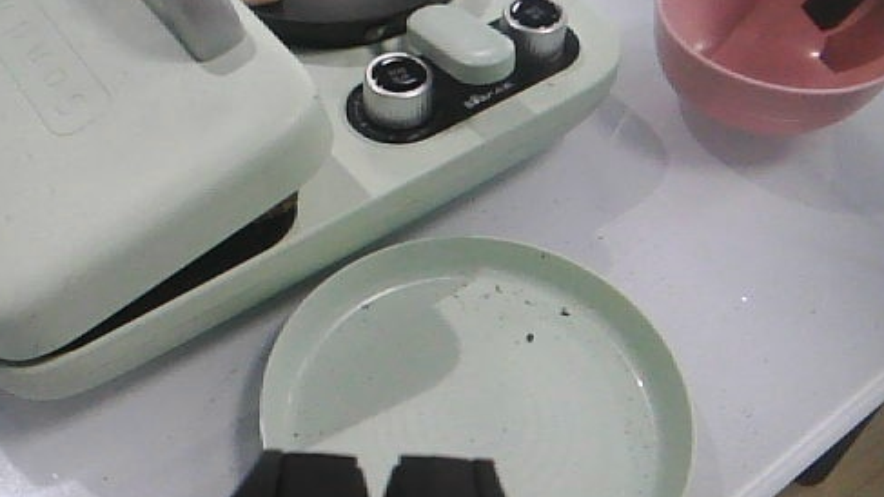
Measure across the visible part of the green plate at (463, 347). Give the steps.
Physical size ≈ 18.3 cm
Edges: (307, 299), (685, 485)
Apparent size = sqrt((685 - 307)^2 + (485 - 299)^2) = 421 px
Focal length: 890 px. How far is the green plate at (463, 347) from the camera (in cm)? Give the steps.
Depth = focal length * physical size / apparent size = 890 * 18.3 / 421 = 38.7 cm
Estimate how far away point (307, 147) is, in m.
0.350
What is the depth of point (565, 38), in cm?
46.1
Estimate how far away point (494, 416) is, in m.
0.396
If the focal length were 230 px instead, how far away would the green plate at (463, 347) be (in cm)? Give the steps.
Depth = focal length * physical size / apparent size = 230 * 18.3 / 421 = 10.0 cm
